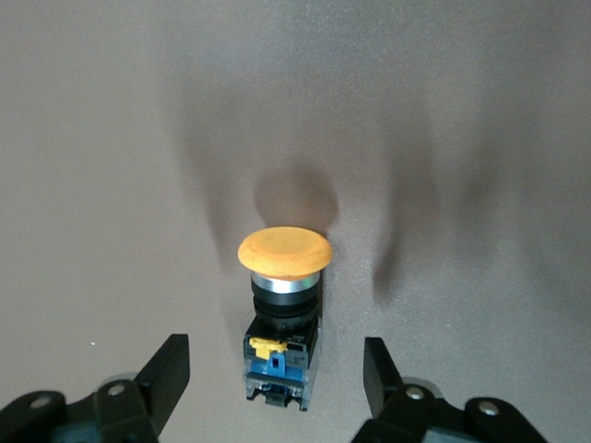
Which lies at the greater depth: the surface at (351,383) or the button located at (279,311)?
the surface at (351,383)
Which has the lower depth value, the surface at (487,423) or the surface at (325,158)?
the surface at (487,423)
What's the camera's distance to the surface at (487,379)?
17 centimeters
Depth reading at the surface at (255,130)?
15 centimeters
Could you work out the distance between the surface at (254,322) and the surface at (325,158)?
8 centimeters
What's the distance to the surface at (254,322) from the camera position?
15 centimeters
Please report the distance between the lens and the surface at (267,331).
15 centimeters
